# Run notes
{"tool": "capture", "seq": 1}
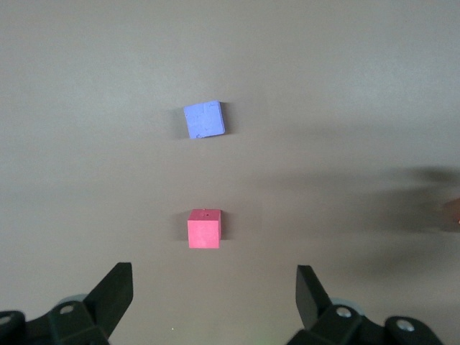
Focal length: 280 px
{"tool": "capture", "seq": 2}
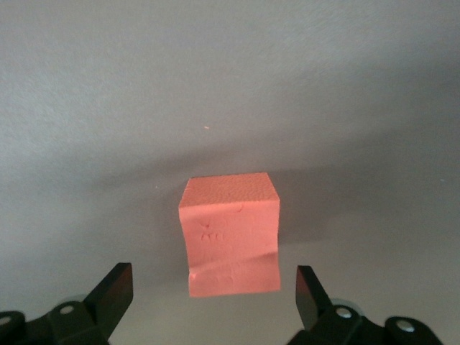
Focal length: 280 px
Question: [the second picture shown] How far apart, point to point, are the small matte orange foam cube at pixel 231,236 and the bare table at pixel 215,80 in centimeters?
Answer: 10.9 centimetres

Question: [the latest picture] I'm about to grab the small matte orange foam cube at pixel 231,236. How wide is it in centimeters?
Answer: 5.6 centimetres

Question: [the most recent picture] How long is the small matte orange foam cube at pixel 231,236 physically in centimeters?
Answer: 8.1 centimetres

